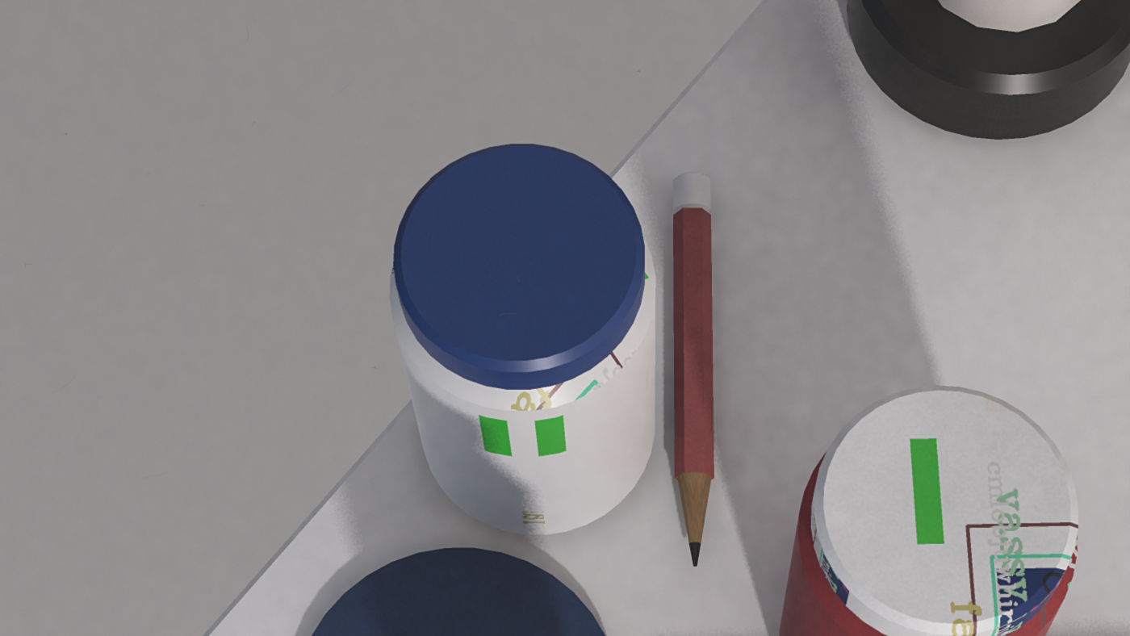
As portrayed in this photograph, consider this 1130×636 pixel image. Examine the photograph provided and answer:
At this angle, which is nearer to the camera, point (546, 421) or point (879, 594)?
point (879, 594)

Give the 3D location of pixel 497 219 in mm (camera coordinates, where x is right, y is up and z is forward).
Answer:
(-16, 23, 590)

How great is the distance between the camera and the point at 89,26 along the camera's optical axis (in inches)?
69.65

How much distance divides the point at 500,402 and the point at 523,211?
0.045 meters

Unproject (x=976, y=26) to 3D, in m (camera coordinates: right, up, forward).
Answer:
(0.115, 0.082, 0.701)

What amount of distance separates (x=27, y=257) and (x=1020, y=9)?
1.123m

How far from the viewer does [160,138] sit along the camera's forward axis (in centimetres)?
173.2

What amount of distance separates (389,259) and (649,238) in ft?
3.225

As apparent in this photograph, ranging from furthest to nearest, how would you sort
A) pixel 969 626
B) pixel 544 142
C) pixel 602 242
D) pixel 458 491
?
1. pixel 544 142
2. pixel 458 491
3. pixel 602 242
4. pixel 969 626

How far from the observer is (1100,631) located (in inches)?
26.27

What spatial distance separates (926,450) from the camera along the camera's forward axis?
1.841 ft

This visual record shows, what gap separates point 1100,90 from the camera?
0.716 meters

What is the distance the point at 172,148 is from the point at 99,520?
27.1 cm

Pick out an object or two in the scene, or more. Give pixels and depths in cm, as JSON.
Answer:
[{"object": "jar", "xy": [528, 336], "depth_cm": 57.8}]

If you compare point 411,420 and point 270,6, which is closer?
point 411,420

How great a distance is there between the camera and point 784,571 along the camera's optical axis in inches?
26.64

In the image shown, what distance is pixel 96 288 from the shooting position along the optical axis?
1688 millimetres

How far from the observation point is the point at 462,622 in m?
0.669
